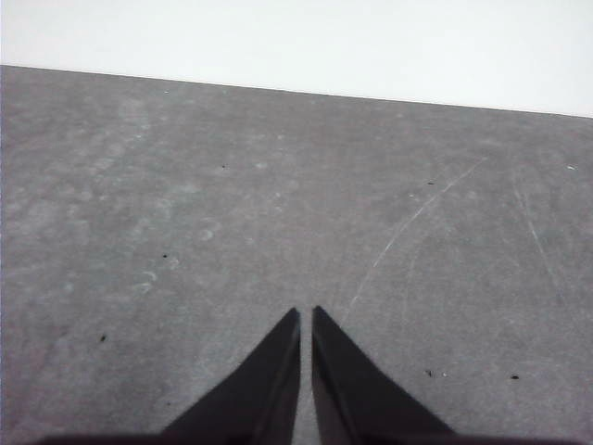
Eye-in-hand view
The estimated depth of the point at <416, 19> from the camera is 61 cm.
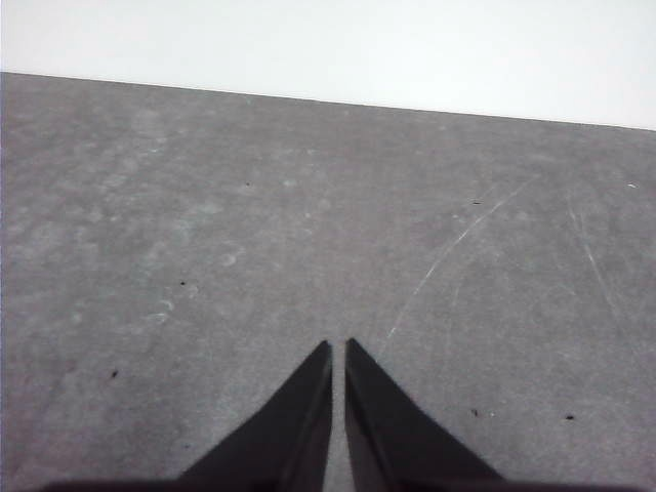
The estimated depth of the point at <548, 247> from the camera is 40 cm.
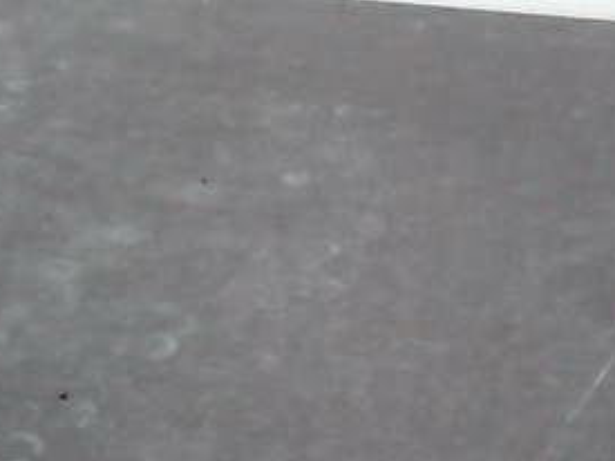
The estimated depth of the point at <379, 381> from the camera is 34 cm.
